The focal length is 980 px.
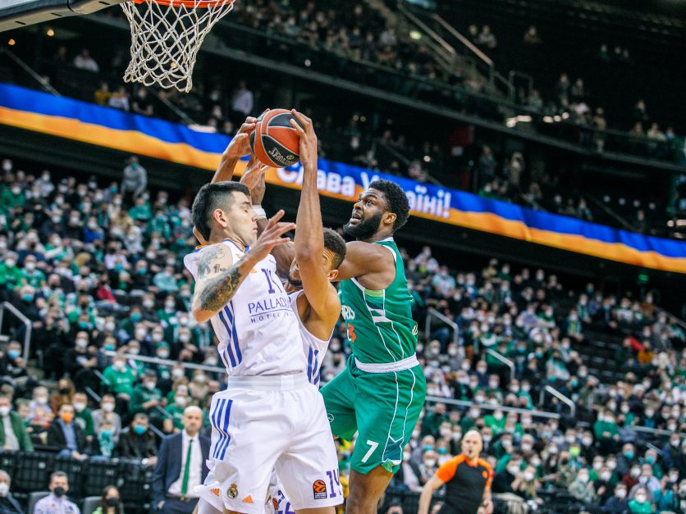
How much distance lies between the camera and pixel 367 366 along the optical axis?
7102 mm

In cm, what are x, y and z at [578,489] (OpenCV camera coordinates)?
(427, 422, 1787)

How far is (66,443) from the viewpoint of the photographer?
42.9 ft

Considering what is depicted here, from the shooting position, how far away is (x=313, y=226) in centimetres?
571

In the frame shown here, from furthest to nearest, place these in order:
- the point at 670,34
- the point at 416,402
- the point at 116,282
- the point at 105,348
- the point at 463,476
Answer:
the point at 670,34
the point at 116,282
the point at 105,348
the point at 463,476
the point at 416,402

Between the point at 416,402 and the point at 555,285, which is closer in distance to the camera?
the point at 416,402

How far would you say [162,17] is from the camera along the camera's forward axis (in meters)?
8.04

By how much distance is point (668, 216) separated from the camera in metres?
33.6

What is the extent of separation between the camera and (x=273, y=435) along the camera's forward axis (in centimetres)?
549

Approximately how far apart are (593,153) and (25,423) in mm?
24212

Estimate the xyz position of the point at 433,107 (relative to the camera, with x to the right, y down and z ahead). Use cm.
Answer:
(275, -454, 2991)

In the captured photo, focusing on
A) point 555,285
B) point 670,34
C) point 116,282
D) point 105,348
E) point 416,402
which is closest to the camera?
point 416,402

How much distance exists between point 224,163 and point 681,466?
55.0 ft

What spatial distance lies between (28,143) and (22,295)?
826 centimetres

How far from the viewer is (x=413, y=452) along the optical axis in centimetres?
1632

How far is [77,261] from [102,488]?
6.36 m

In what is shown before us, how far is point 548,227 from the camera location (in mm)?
29450

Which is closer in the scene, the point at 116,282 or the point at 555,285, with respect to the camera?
the point at 116,282

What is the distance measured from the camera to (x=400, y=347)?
7.09 meters

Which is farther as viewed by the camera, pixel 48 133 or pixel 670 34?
pixel 670 34

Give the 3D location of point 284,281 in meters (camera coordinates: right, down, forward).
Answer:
(-0.39, 0.16, 6.54)

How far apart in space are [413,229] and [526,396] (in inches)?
351

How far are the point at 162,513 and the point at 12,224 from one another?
28.2 ft
